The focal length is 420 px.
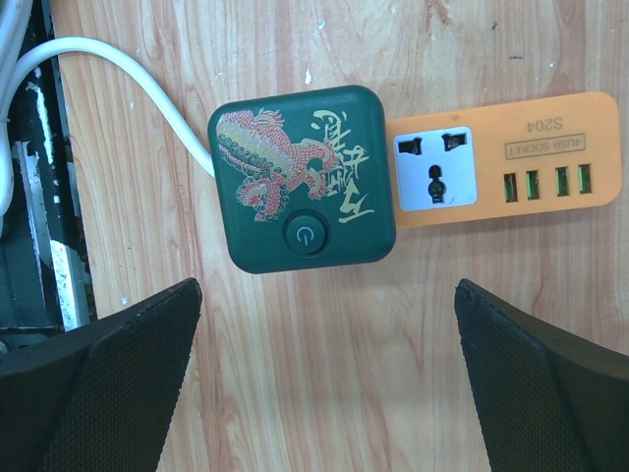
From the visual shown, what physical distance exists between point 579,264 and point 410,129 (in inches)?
4.51

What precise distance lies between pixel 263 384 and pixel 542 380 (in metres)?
0.191

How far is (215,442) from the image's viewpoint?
0.846ft

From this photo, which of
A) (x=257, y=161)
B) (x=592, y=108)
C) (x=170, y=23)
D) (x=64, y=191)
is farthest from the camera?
(x=64, y=191)

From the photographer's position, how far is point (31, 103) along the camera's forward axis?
0.807 ft

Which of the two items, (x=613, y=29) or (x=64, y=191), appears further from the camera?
(x=64, y=191)

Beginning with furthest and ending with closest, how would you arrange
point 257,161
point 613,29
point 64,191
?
point 64,191, point 613,29, point 257,161

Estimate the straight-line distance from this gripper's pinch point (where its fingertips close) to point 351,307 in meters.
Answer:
0.086

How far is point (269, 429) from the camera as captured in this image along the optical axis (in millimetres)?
250

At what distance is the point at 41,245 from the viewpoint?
10.20 inches

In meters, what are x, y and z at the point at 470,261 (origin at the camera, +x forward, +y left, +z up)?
(0.217, -0.082, -0.013)

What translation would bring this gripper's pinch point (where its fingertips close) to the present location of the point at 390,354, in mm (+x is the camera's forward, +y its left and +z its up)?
(82, -38, -47)

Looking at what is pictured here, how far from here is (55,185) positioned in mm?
251

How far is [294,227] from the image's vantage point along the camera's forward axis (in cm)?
13.5

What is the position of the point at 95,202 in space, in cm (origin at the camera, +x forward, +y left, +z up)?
(24.8, 12.4, 1.9)

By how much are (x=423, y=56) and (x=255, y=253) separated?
5.37 inches

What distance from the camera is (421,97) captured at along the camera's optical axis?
209 millimetres

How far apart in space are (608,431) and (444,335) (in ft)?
0.554

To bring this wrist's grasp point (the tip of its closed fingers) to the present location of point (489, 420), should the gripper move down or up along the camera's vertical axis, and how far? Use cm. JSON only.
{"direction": "down", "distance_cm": 3.1}

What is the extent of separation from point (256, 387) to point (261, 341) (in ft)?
0.094

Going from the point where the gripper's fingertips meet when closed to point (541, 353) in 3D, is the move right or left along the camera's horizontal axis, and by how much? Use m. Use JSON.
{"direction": "right", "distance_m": 0.041}

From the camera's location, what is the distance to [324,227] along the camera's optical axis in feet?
0.439

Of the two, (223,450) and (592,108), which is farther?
(223,450)

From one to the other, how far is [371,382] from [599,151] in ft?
0.529

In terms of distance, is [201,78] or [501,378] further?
[201,78]

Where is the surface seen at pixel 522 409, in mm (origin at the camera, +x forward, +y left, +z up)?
(90, -46, -38)

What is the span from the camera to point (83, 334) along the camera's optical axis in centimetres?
9.7
